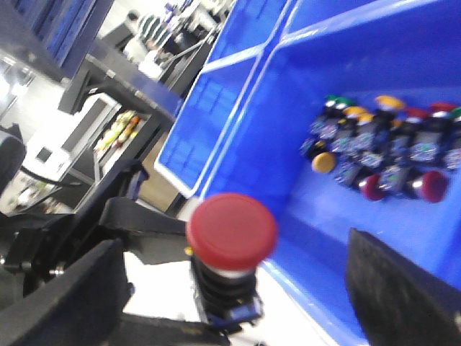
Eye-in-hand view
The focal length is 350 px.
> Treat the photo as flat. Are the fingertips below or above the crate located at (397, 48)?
below
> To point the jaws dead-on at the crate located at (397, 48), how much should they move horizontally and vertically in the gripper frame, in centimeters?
20.6 to the right, then 5.0 up
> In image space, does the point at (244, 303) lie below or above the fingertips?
below
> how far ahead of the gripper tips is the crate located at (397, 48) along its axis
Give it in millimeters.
373
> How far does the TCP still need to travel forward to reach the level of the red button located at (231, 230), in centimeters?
3.2
